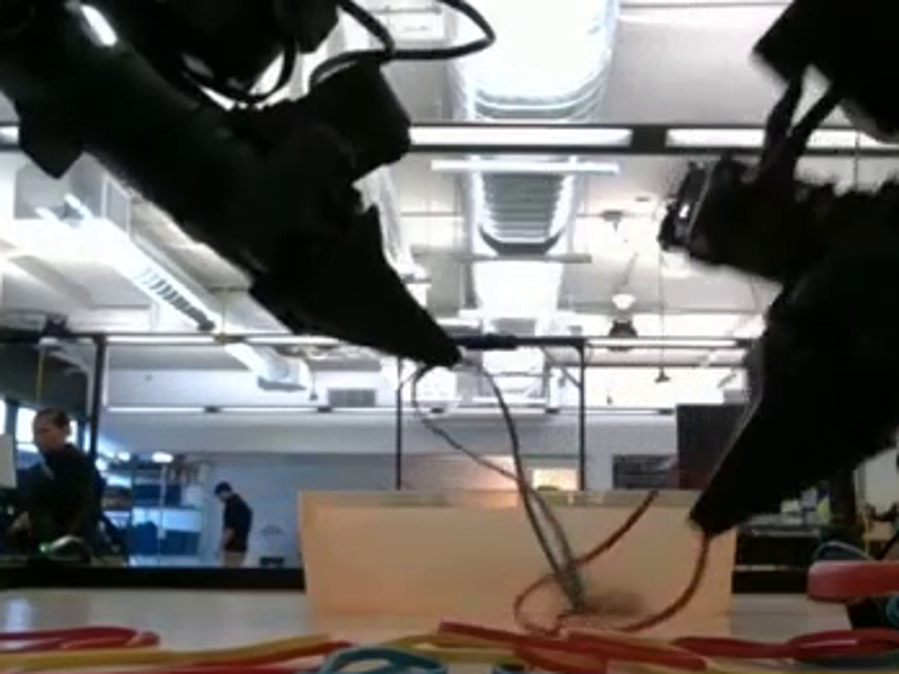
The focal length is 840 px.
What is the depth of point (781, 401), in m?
0.30
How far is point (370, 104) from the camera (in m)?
0.39
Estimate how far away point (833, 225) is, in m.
0.30
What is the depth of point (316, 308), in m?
0.38
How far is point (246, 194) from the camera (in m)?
0.31
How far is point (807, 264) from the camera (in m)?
0.31
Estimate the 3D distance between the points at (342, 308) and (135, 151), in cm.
11.3
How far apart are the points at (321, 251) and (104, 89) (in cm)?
11.7
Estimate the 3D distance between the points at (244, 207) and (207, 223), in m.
0.08
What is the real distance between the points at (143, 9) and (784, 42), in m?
0.28
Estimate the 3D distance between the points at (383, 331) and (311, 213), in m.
0.07
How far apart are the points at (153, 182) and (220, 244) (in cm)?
3.8
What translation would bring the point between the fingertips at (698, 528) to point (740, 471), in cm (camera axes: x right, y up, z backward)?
1.2, 2.2, 1.4
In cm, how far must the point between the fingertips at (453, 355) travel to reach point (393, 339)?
3.1
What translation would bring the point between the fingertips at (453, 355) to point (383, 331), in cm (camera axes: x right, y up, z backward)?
-3.1, 0.9, 1.7
